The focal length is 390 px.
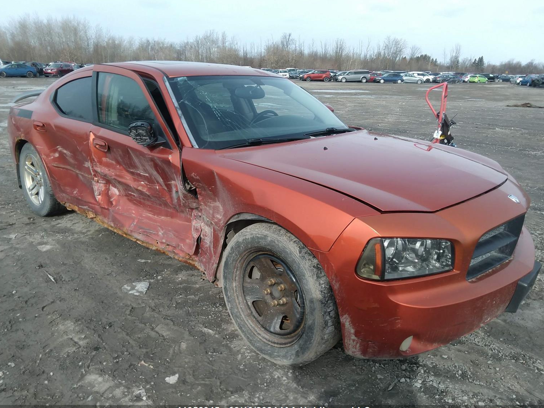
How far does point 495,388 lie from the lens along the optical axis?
209 cm

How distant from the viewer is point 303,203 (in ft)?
6.38

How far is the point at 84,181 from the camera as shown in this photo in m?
3.57

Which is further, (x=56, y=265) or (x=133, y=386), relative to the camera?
(x=56, y=265)

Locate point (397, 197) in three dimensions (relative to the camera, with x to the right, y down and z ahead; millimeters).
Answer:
(631, -31, 1960)

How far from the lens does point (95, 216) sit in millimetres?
3655

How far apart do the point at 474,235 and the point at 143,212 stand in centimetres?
232

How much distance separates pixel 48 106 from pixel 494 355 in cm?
444

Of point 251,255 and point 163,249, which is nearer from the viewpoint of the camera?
point 251,255

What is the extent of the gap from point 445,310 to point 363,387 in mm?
679

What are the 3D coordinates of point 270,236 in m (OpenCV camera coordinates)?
(-0.01, 0.18, 2.11)

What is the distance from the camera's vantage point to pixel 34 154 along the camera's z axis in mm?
4202

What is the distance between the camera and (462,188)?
2178 mm

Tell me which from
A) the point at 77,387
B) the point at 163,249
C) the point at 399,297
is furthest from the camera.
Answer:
the point at 163,249

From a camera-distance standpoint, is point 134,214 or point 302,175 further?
point 134,214

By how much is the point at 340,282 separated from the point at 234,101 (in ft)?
5.95

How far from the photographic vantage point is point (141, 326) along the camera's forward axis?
2629mm

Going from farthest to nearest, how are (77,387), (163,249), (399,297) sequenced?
(163,249), (77,387), (399,297)

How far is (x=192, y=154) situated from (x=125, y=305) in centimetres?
124

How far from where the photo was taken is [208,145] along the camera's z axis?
8.54 feet

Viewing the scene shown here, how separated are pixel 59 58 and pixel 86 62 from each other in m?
6.64

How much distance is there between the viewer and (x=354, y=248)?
1.78 m

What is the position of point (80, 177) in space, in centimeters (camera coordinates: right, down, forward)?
(-177, -24, 360)
